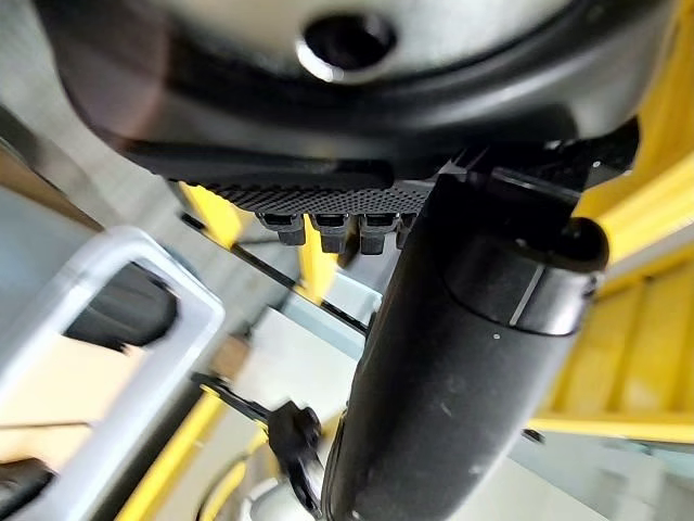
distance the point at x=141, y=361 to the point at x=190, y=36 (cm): 80.7
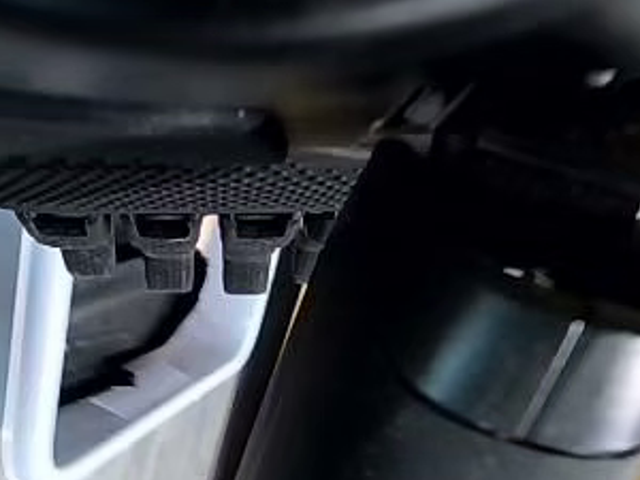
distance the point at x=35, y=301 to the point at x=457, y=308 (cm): 34.3
